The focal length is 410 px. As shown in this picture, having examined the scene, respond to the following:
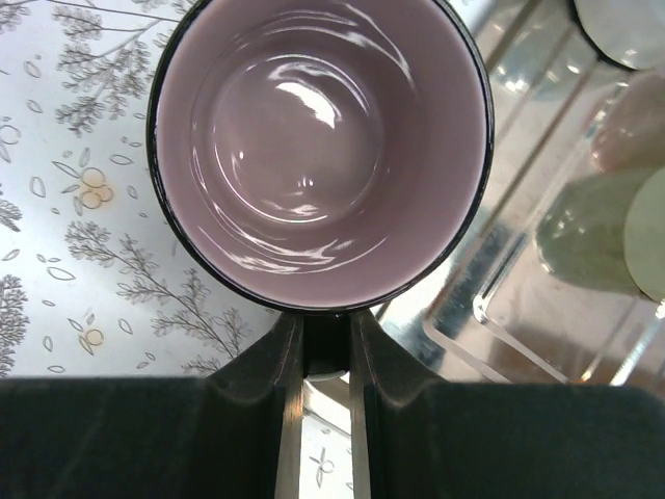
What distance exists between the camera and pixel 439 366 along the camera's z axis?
0.22 m

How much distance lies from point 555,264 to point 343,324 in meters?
0.16

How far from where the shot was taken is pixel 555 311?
231 mm

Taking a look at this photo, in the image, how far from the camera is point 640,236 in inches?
9.33

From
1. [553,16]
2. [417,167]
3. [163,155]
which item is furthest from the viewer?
[553,16]

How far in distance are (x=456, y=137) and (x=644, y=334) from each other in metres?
0.22

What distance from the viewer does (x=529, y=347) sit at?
230mm

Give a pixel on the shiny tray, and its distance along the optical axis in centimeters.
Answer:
[499,301], 22.4 centimeters

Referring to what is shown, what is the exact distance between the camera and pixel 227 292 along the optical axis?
19.6cm

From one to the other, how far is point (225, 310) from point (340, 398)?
2.84 inches

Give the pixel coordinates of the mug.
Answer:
(323, 146)

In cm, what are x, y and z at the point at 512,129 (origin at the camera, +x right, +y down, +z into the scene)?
(9.6, -6.6, 21.6)

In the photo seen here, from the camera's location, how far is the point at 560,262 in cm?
22.9

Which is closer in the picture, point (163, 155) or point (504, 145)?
point (163, 155)

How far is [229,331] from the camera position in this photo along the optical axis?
19.7cm

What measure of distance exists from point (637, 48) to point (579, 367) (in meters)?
0.18

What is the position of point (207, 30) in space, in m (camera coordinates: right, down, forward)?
(-0.030, -0.054, 0.097)

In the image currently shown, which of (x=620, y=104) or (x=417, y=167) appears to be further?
(x=620, y=104)

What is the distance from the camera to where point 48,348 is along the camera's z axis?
182 mm
